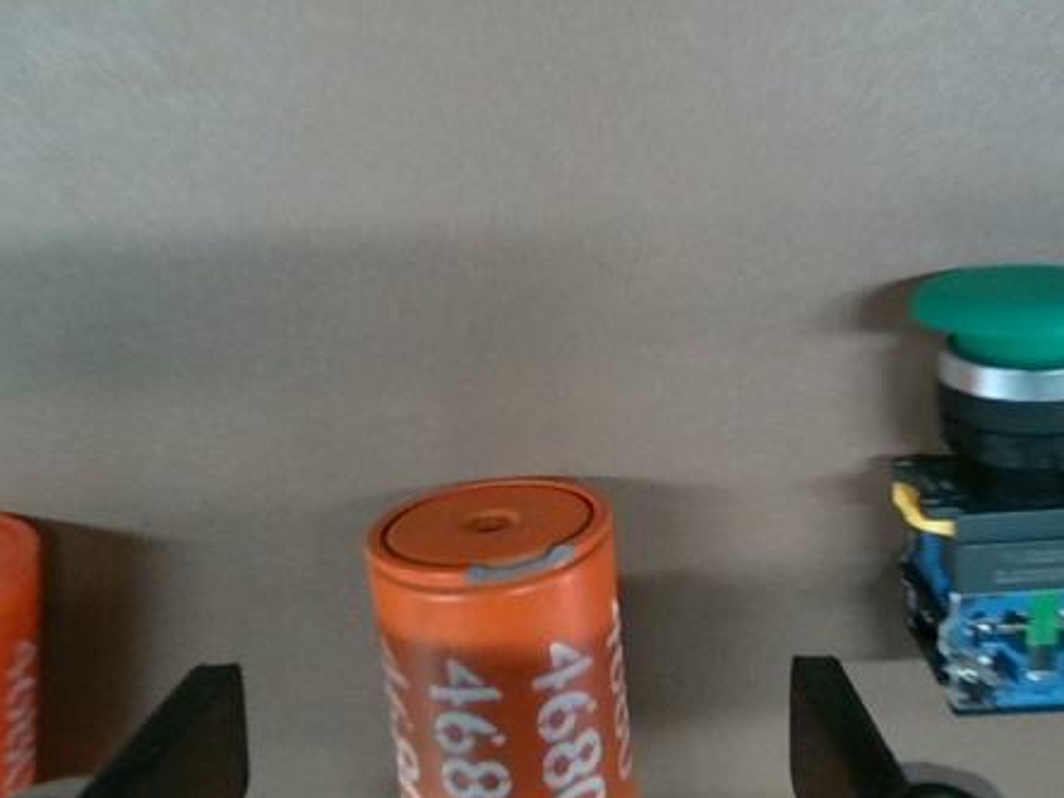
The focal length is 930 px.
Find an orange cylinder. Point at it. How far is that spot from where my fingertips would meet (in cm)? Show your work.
Where the fingertips would meet: at (523, 682), depth ≈ 16.4 cm
Orange cylinder: at (505, 681), depth ≈ 15.4 cm
Ahead = object depth - fingertip depth = 15.4 - 16.4 = -1.0 cm
Right of the fingertips ≈ -0.2 cm
Down from the fingertips ≈ -0.4 cm
Distance = √(ahead² + right² + down²) = √((-1.0)² + (-0.2)² + (-0.4)²) = 1.1 cm
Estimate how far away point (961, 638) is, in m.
0.17
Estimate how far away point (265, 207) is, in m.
0.18
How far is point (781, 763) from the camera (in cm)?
19.9
